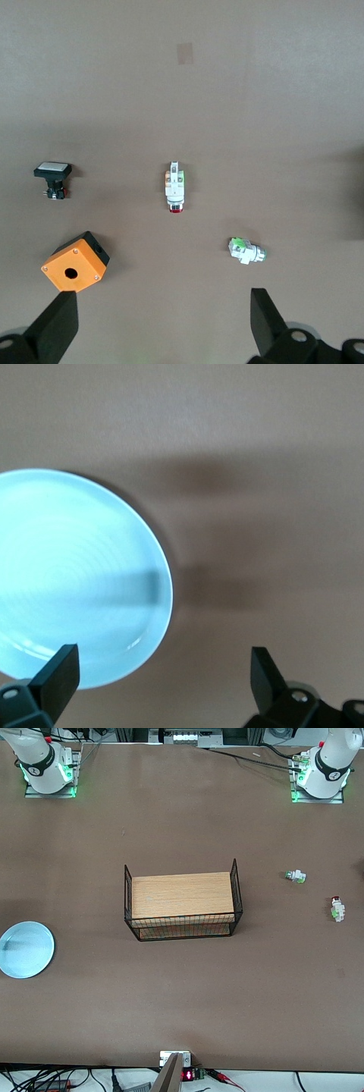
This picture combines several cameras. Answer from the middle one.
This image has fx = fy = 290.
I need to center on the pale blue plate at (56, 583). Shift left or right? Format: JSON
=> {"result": "left"}
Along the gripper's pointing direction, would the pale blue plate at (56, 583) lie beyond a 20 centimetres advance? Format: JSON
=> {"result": false}
